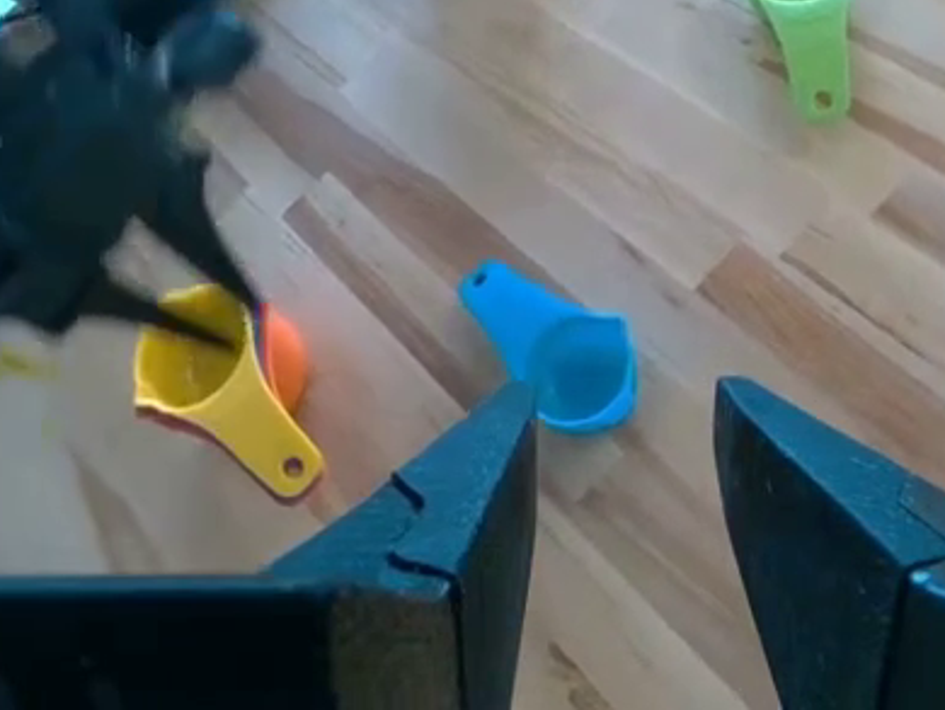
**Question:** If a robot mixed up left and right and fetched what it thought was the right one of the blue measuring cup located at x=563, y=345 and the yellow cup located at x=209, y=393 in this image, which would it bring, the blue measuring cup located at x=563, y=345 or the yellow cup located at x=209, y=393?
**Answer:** the yellow cup

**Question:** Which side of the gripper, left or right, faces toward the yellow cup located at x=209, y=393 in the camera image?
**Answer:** left

